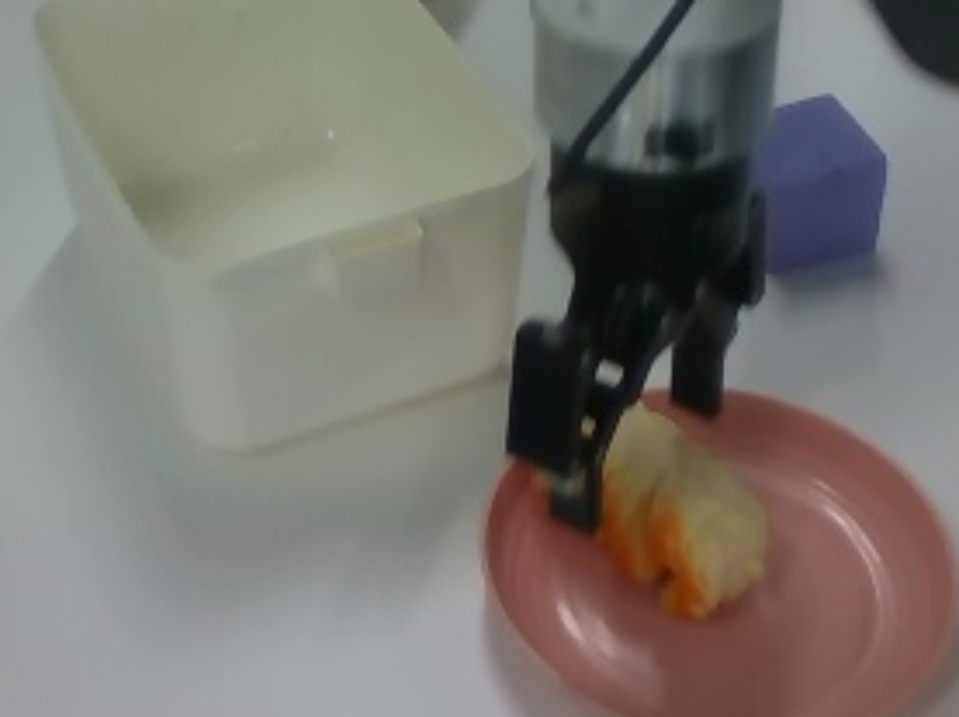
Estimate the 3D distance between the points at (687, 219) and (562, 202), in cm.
4.8
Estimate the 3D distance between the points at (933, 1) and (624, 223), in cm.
16.0
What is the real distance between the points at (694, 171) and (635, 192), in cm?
2.3
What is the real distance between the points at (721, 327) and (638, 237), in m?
0.10
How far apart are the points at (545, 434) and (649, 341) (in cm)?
5.3
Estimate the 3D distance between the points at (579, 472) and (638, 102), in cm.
16.5
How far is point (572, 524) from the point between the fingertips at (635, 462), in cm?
5.6
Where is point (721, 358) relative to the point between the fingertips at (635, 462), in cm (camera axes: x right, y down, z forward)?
3.7, -4.2, 0.6
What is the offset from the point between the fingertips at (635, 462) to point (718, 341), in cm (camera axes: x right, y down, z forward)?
3.6, -4.9, 0.7
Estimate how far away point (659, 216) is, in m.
0.76
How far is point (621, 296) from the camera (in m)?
0.79
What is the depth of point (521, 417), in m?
0.79
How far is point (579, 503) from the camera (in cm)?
82.0
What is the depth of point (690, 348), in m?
0.88
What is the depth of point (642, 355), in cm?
79.7
